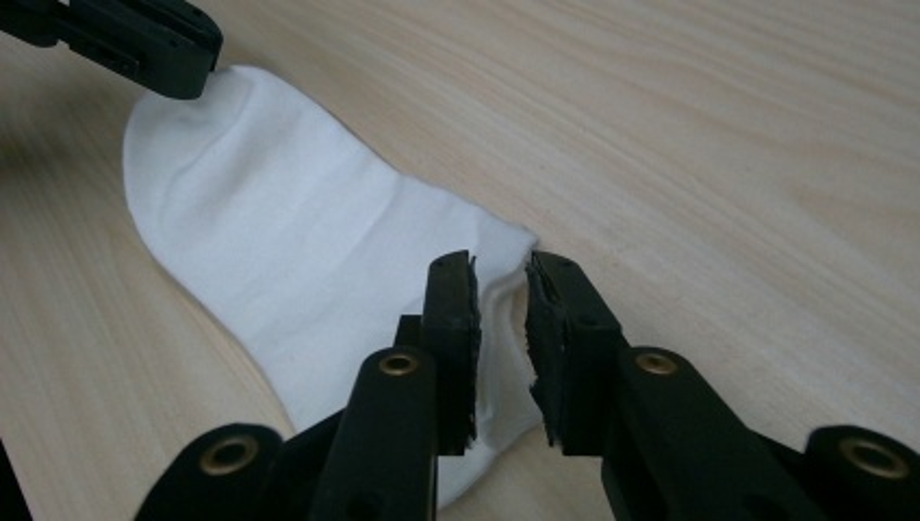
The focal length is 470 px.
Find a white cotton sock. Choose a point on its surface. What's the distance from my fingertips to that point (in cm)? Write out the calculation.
Where the fingertips would meet: at (496, 287), depth ≈ 11.2 cm
White cotton sock: at (296, 233), depth ≈ 17.4 cm
Ahead = object depth - fingertip depth = 17.4 - 11.2 = 6.2 cm
Right of the fingertips ≈ -6.9 cm
Down from the fingertips ≈ -1.6 cm
Straight-line distance = √(ahead² + right² + down²) = √(6.2² + (-6.9)² + (-1.6)²) = 9.4 cm
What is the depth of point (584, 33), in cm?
19.4
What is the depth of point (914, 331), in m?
0.13
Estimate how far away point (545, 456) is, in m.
0.13
